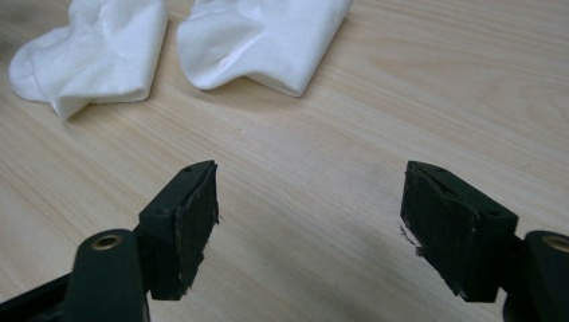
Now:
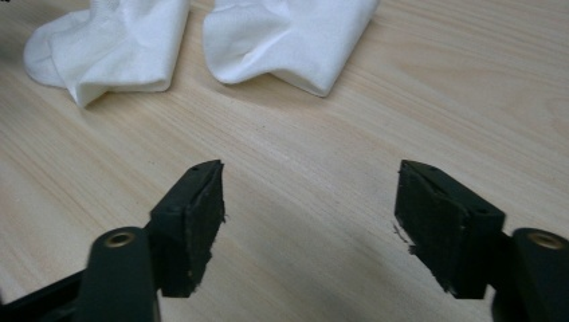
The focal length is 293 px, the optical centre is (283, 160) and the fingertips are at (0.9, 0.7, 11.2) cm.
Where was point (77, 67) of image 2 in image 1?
[58, 81]
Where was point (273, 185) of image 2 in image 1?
[249, 187]
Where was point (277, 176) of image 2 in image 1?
[253, 177]
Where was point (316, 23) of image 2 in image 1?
[288, 25]
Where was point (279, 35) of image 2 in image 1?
[254, 39]
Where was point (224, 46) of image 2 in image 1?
[199, 52]
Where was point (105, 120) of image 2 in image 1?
[87, 131]
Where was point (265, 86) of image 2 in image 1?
[241, 90]
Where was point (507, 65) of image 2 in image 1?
[482, 55]
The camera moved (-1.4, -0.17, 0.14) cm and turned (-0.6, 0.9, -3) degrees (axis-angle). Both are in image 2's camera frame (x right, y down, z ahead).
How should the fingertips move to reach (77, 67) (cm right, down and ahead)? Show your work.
Same point in image 1: (58, 81)
Lens distortion: small
Corrected for the turn = (58, 81) rotated by (0.6, -0.9, 3) degrees = (54, 65)
Disparity in x = 54 - 77 = -23 px
Pixels from centre = 54 - 283 = -229 px
Depth = (focal length * move right - pixels from centre * move ahead) / disparity = (293 * (-1.4) - (-229) * 0.14) / (-23) = (-410.2 - (-32.06)) / (-23) = -378.14 / (-23) = 16.4 cm
Right of the camera ≈ -11.7 cm
Down from the camera ≈ -5.3 cm
From the fingertips = (right, down, depth) - fingertips = (-11.7, -5.3, 16.4) - (0.9, 0.7, 11.2) = (-12.6, -6.0, 5.2) cm
Between the fingers? no
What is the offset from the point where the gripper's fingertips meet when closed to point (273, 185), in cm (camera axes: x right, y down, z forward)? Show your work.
Same point in image 1: (249, 187)
Lens distortion: small
Corrected for the turn = (249, 187) rotated by (0.6, -0.9, 3) degrees = (243, 182)
Disparity in x = 243 - 273 = -30 px
Pixels from centre = 243 - 283 = -40 px
Depth = (focal length * move right - pixels from centre * move ahead) / disparity = (293 * (-1.4) - (-40) * 0.14) / (-30) = (-410.2 - (-5.6)) / (-30) = -404.6 / (-30) = 13.5 cm
Right of the camera = (x - centre x) * depth / focal length = (273 - 283) * 13.5 / 293 = -0.5 cm
Down from the camera = (y - centre y) * depth / focal length = (185 - 160) * 13.5 / 293 = 1.2 cm
From the fingertips = (right, down, depth) - fingertips = (-0.5, 1.2, 13.5) - (0.9, 0.7, 11.2) = (-1.4, 0.5, 2.3) cm
Between the fingers? no
